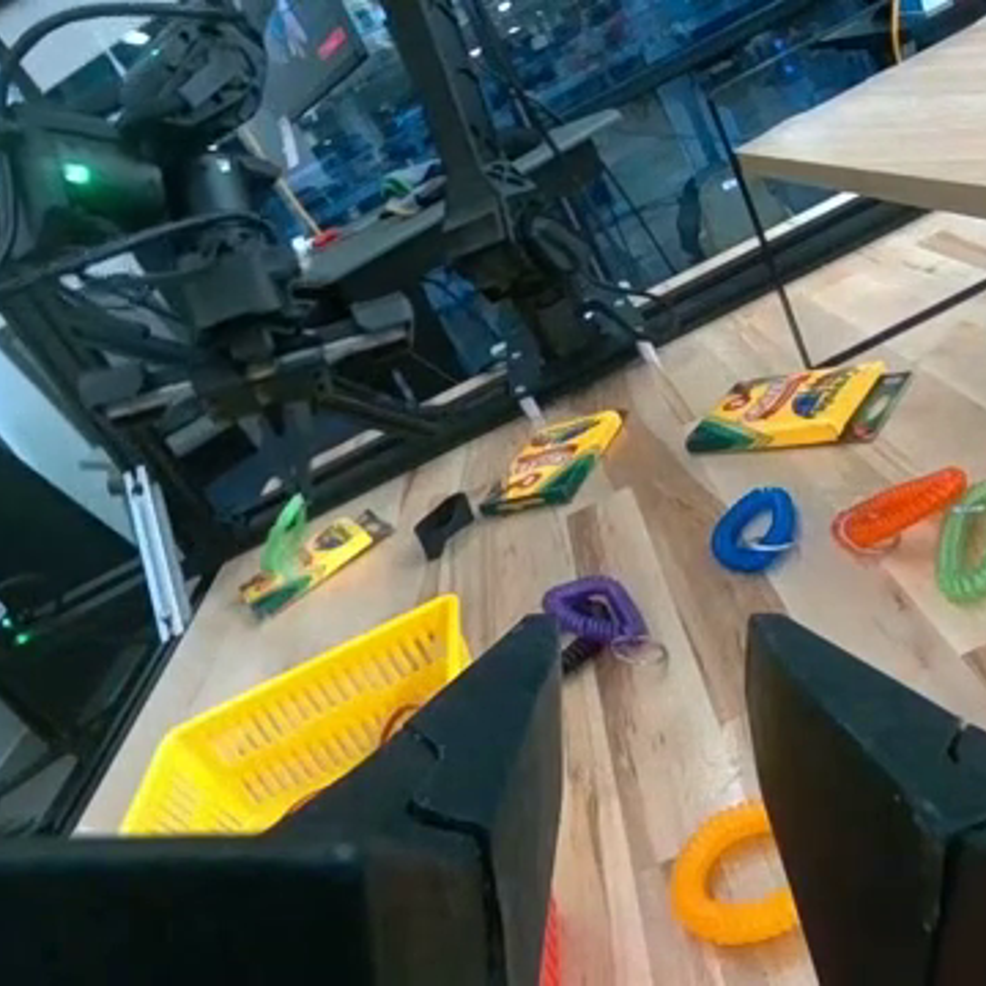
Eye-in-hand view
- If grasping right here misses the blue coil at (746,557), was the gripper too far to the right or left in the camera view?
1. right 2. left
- 2. left
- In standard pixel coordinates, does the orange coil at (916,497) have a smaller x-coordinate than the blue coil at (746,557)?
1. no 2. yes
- 1. no
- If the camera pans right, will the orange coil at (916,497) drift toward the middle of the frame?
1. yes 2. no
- 1. yes
